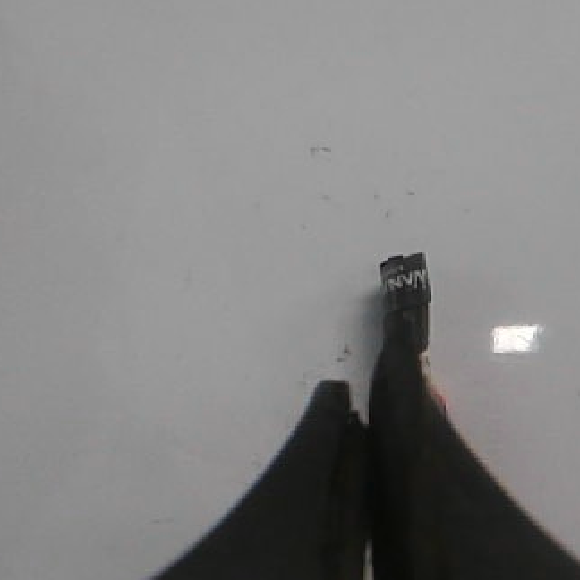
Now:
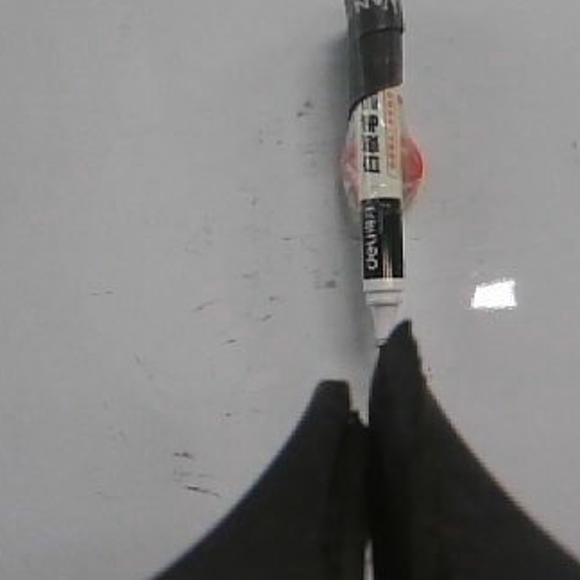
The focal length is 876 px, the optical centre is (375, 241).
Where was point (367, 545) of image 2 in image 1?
on the gripper
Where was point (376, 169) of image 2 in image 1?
hidden
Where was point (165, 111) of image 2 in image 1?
[221, 358]
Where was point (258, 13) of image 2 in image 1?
[303, 270]
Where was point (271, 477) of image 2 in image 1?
on the gripper
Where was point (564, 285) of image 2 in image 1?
[574, 525]
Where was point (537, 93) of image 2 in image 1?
[549, 347]
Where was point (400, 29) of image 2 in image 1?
[428, 303]
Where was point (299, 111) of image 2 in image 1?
[339, 360]
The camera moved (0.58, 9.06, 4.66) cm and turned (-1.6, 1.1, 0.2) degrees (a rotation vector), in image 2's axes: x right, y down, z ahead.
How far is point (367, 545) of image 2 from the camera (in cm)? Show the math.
In image 1: it moves with the camera, so can't triangulate
Estimated depth ≈ 10.5 cm
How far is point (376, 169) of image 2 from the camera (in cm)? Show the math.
In image 1: hidden, so can't triangulate
Estimated depth ≈ 30.3 cm
